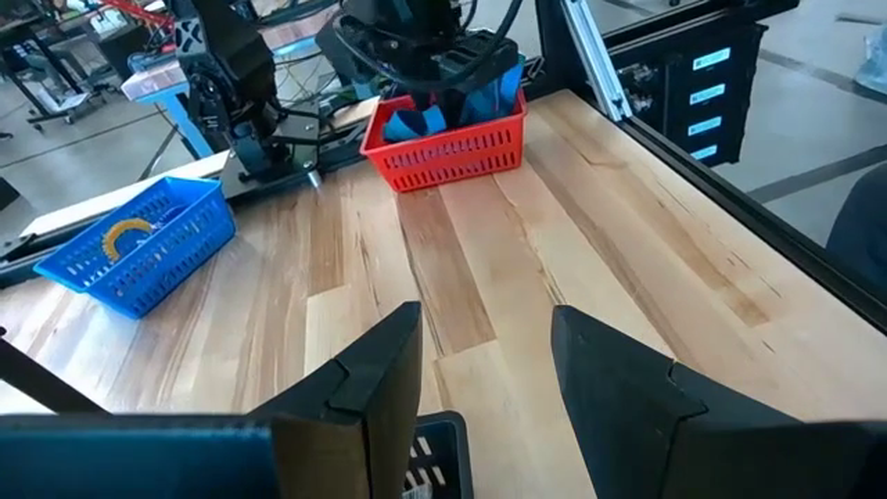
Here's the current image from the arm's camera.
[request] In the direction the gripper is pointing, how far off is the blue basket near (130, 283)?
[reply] 25.9 centimeters
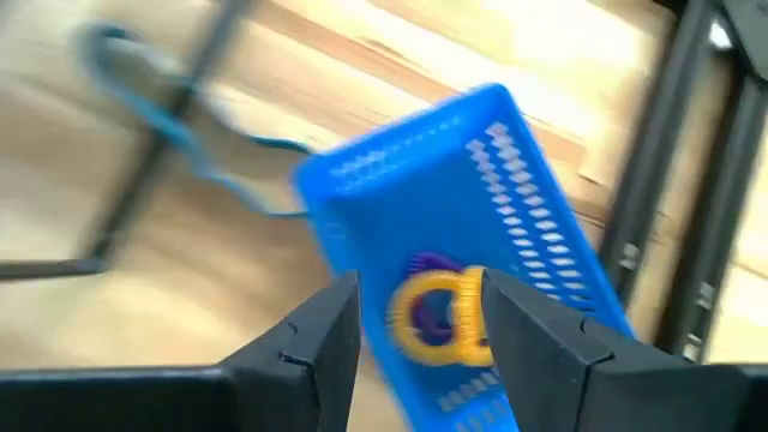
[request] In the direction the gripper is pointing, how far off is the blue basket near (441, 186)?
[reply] 13.1 centimeters
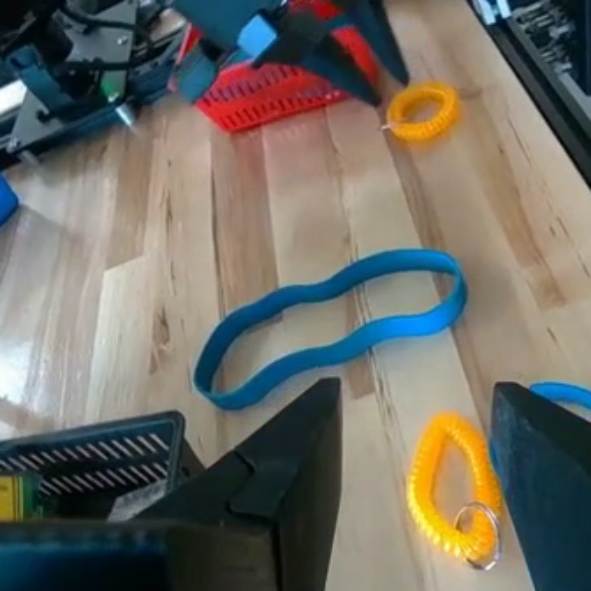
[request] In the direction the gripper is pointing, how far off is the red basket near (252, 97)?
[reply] 34.9 centimeters
